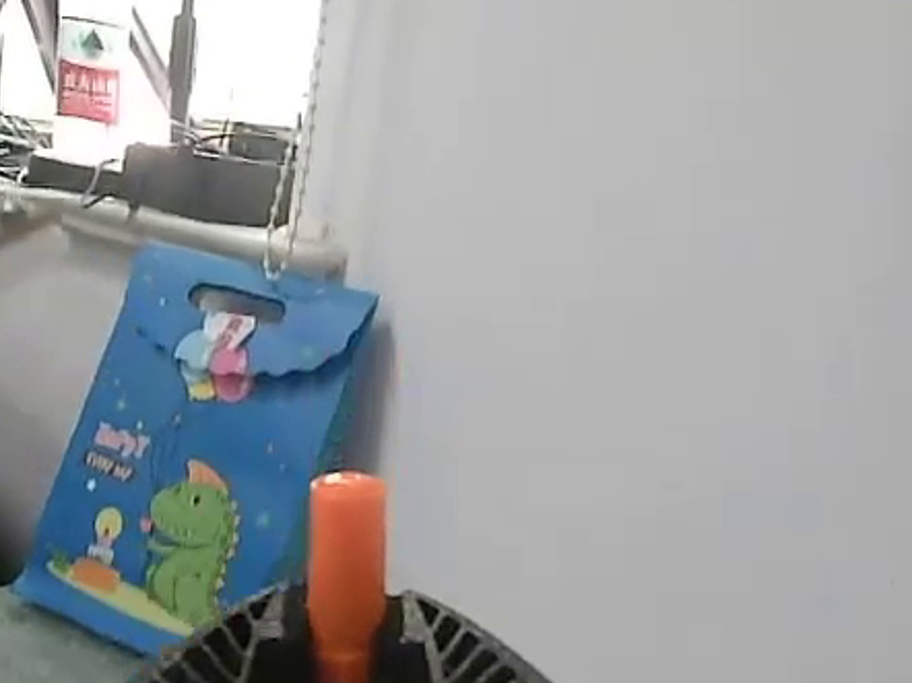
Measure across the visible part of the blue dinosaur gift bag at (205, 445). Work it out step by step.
Actual size: about 25.3 cm
Edges: (131, 647), (266, 279)
Apparent size = sqrt((266 - 131)^2 + (647 - 279)^2) = 392 px
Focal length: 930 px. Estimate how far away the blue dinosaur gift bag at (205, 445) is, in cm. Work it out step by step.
Depth = focal length * actual size / apparent size = 930 * 25.3 / 392 = 60.0 cm
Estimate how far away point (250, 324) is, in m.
0.618
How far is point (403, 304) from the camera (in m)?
0.602
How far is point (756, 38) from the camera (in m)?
0.449
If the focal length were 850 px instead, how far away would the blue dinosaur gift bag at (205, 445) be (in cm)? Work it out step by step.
Depth = focal length * actual size / apparent size = 850 * 25.3 / 392 = 54.9 cm
